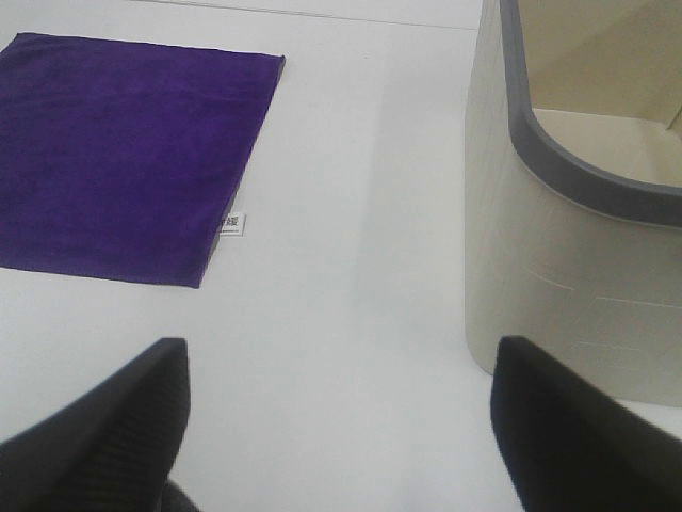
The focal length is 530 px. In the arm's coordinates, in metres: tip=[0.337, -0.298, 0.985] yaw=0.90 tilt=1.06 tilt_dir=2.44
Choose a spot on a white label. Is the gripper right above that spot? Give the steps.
White label: at (232, 224)
Spot straight below the gripper: below the image
Error right in the image ≈ -0.075 m
Error up in the image ≈ 0.262 m
Image right, in the arm's axes = (cos(yaw), sin(yaw)) = (cos(0.90), sin(0.90)) = (0.622, 0.783)
Image up, in the arm's axes = (-sin(yaw), cos(yaw)) = (-0.783, 0.622)
Move = error right * image right + error up * image up = -0.075 * (0.622, 0.783) + 0.262 * (-0.783, 0.622) = (-0.252, 0.104) m
Target = tip + move = (0.337, -0.298) + (-0.252, 0.104) = (0.085, -0.194) m
Length of the move = sqrt((-0.252)^2 + 0.104^2) = 0.273 m
Lined up (within 0.02 m)? 0.273 >= 0.02, so no
